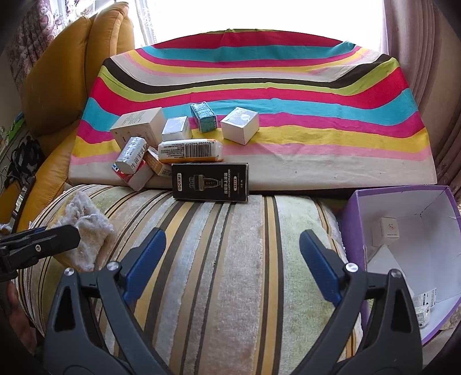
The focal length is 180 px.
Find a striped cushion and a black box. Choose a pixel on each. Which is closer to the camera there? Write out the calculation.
Striped cushion: pixel (231, 300), depth ≈ 9.2 cm
Black box: pixel (196, 181), depth ≈ 18.2 cm
Depths: 9.2 < 18.2
Closer: striped cushion
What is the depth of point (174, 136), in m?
0.23
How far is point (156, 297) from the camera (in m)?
0.09
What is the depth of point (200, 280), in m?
0.10
